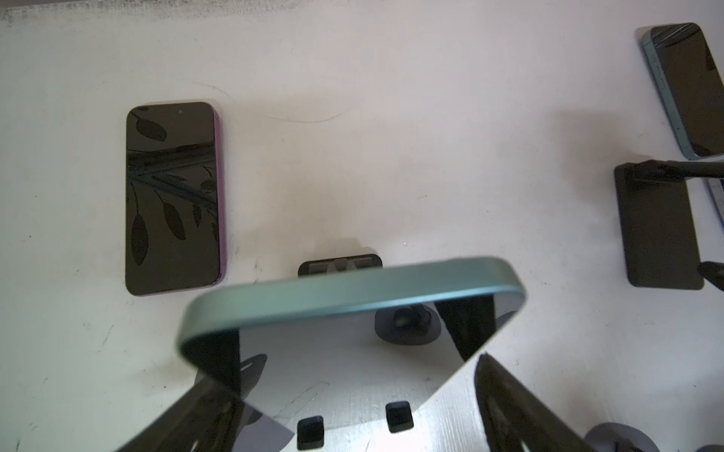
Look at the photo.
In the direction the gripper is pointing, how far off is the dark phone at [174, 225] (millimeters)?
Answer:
Roughly 117 millimeters
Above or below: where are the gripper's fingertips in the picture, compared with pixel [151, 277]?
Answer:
Below
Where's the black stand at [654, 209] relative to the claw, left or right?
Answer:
Right
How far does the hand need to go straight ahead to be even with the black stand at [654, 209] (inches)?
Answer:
Roughly 6.4 inches
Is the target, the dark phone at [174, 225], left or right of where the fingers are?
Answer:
Left
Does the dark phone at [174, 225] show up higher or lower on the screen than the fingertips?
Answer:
Higher
